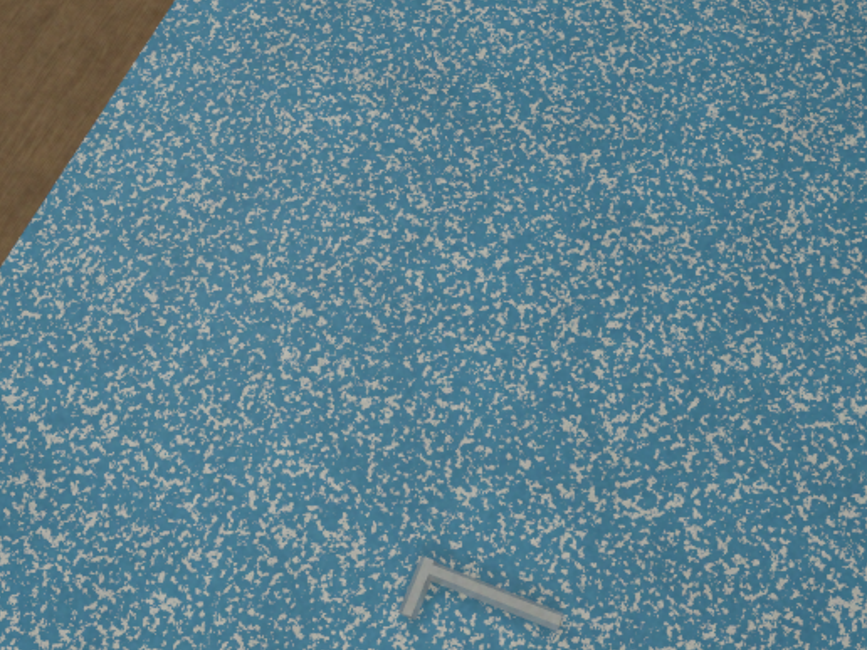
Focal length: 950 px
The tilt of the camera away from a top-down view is 26 deg.
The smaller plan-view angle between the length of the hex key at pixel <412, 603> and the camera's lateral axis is 22 deg.
